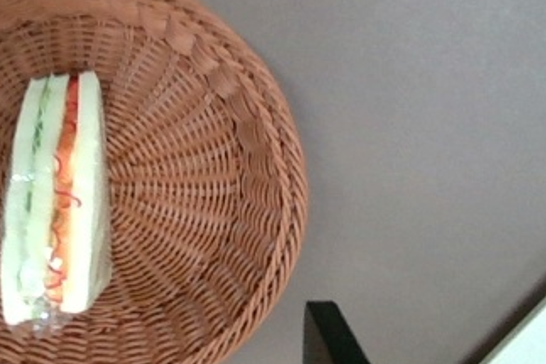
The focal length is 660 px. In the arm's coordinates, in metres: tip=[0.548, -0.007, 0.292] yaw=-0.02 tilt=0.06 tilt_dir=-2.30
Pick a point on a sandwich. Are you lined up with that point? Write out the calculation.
Sandwich: pixel (56, 190)
Going straight down, the gripper lands at: (191, 91)
Offset right in the picture: about -0.073 m
Offset up in the picture: about -0.042 m
Picture right, in the arm's axes = (cos(yaw), sin(yaw)) = (cos(-0.02), sin(-0.02)) = (1.000, -0.020)
Picture up, in the arm's axes = (-sin(yaw), cos(yaw)) = (0.020, 1.000)
Move = offset right * picture right + offset up * picture up = -0.073 * (1.000, -0.020) + (-0.042) * (0.020, 1.000) = (-0.074, -0.041) m
Goal = tip + move = (0.548, -0.007) + (-0.074, -0.041) = (0.474, -0.048) m
Length of the move = sqrt((-0.074)^2 + (-0.041)^2) = 0.085 m
Lined up (within 0.02 m)? 0.085 >= 0.02, so no
